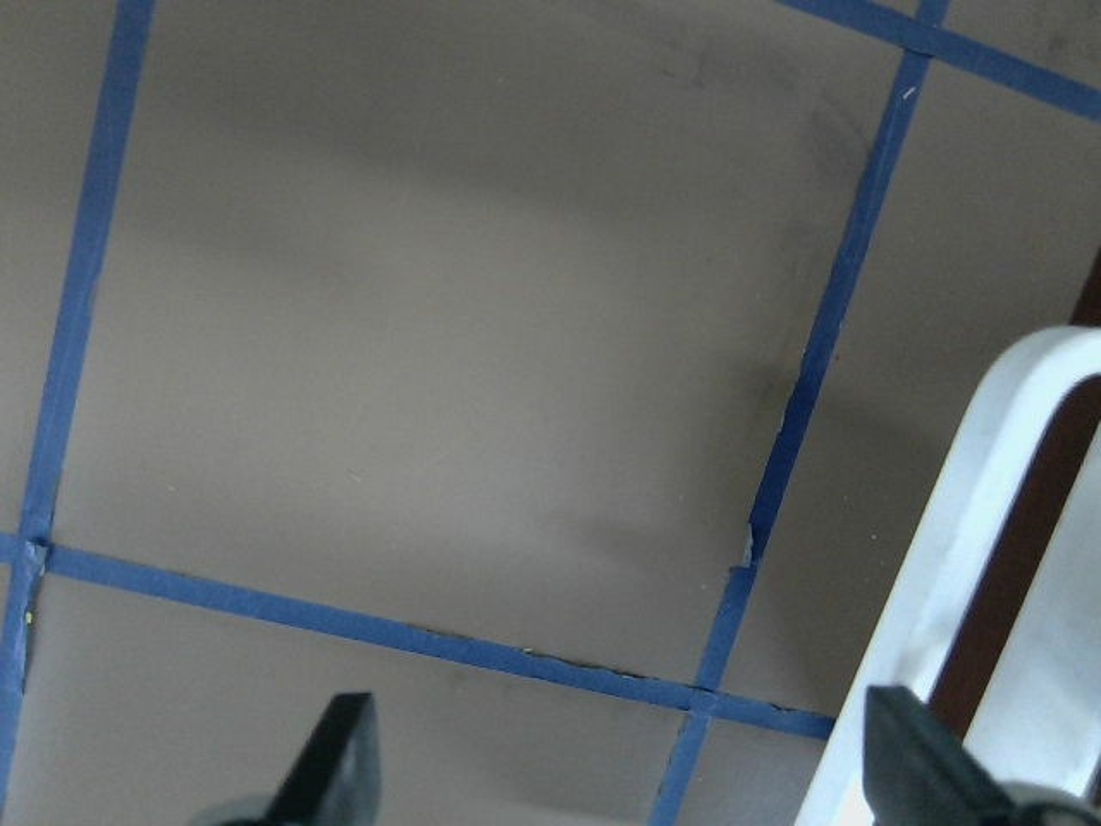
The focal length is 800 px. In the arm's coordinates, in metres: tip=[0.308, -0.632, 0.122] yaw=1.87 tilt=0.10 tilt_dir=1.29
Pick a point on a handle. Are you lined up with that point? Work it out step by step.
Handle: pixel (974, 567)
Spot straight below the gripper: (560, 528)
Gap right in the picture ≈ 0.069 m
Gap up in the picture ≈ 0.029 m, ignoring height (the point only appears below the landing spot because of the viewpoint)
Picture right, in the arm's axes = (cos(yaw), sin(yaw)) = (cos(1.87), sin(1.87)) = (-0.295, 0.956)
Picture up, in the arm's axes = (-sin(yaw), cos(yaw)) = (-0.956, -0.295)
Move = gap right · picture right + gap up · picture up = 0.069 · (-0.295, 0.956) + 0.029 · (-0.956, -0.295) = (-0.048, 0.057) m
Goal = tip + move = (0.308, -0.632) + (-0.048, 0.057) = (0.260, -0.575) m
Distance to move = √((-0.048)² + 0.057²) = 0.075 m
Lined up (within 0.02 m)? 0.075 ≥ 0.02, so no
